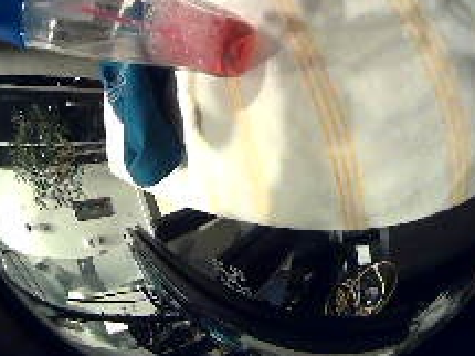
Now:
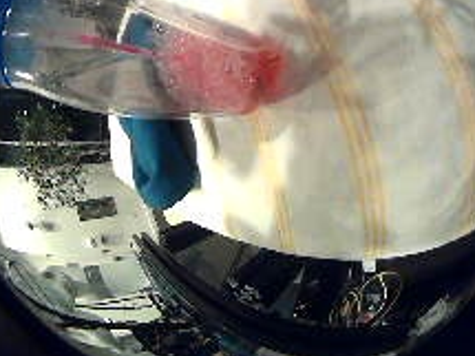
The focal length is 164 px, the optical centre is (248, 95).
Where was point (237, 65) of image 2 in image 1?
[210, 30]
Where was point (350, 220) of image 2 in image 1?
[323, 186]
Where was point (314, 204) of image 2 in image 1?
[288, 171]
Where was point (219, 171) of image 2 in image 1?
[204, 147]
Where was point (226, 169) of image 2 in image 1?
[208, 142]
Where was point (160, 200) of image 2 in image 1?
[147, 176]
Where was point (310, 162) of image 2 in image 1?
[282, 128]
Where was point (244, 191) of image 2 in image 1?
[225, 164]
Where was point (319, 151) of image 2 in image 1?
[289, 117]
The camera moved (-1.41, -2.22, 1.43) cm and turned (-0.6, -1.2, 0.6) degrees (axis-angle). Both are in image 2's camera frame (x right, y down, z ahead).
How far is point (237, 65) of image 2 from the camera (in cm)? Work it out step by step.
Same point in image 1: (210, 30)
Lens distortion: small
With the camera's turn undone = (210, 30) rotated by (0.6, 1.2, -0.6) degrees = (213, 29)
Shift in y = 29 − 65 = -36 px
Pixels from centre = 29 − 95 = -66 px
Depth = (focal length × move down − pixels from centre × move ahead) / shift = (164 × (-2.22) − (-66) × 1.43) / (-36) = (-364.08 − (-94.38)) / (-36) = -269.7 / (-36) = 7.5 cm
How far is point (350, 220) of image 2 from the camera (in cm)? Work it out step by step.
Same point in image 1: (323, 186)
Lens distortion: too large to triangulate
Depth ≈ 7.8 cm
